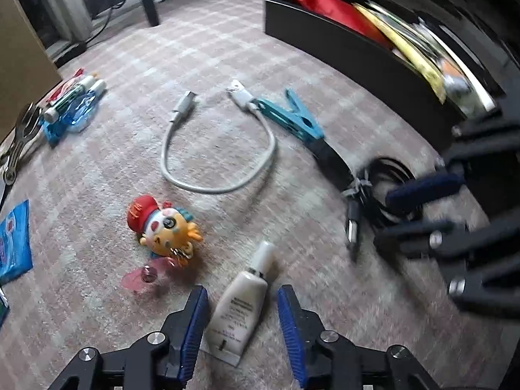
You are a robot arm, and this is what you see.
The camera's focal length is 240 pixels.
Tell me the width of the white cream tube in the real world. Reply in plain English. It measures about 2.2 cm.
What's the 3D distance the white cream tube at [241, 312] to the toy figure keychain at [166, 227]? Reply in plain English. My estimate is 5.9 cm.
The blue clothes peg — depth? Reply in plain English. 14.9 cm.
